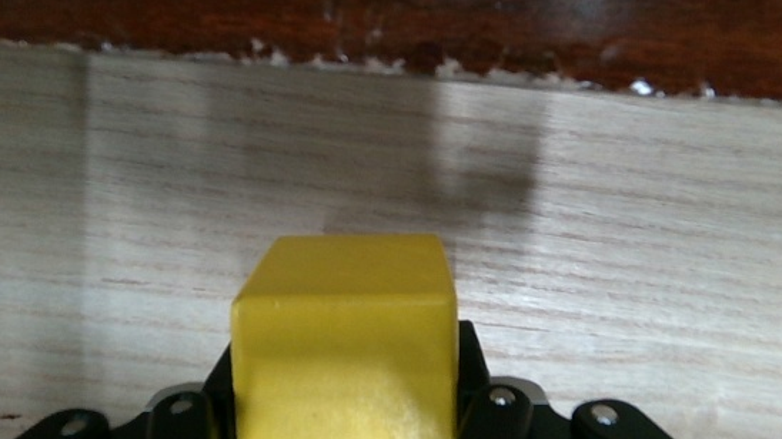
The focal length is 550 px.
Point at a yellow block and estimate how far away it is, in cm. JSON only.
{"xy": [346, 319], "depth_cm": 12.2}
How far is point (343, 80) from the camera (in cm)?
16.6
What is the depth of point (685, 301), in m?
0.173
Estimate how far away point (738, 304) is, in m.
0.172
